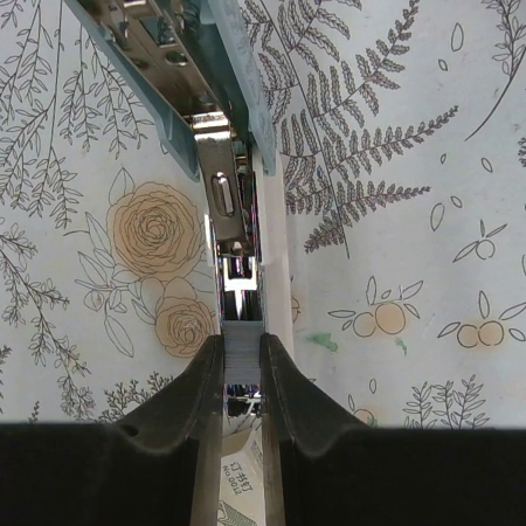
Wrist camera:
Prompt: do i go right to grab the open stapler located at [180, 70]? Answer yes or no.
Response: no

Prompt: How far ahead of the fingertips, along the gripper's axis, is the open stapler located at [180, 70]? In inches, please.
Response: 0.7 inches

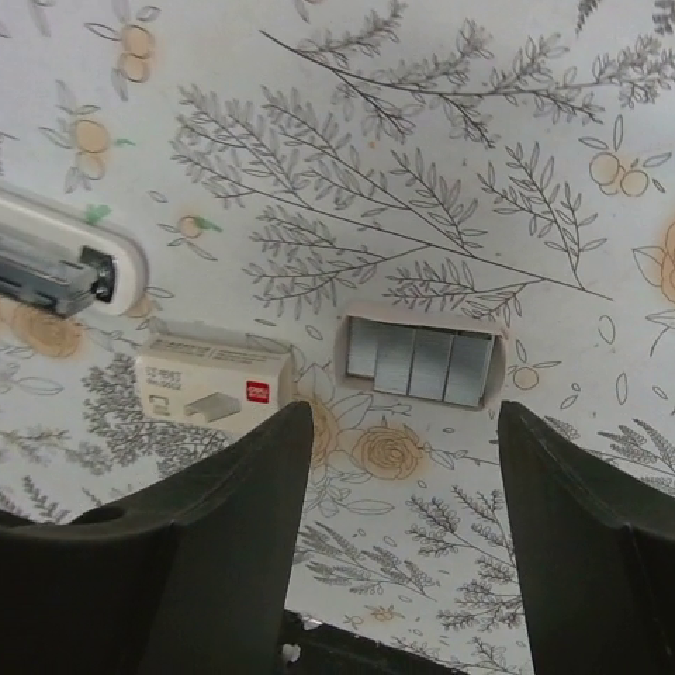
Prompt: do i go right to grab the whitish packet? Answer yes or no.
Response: no

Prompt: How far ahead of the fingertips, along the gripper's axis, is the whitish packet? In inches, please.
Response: 1.4 inches

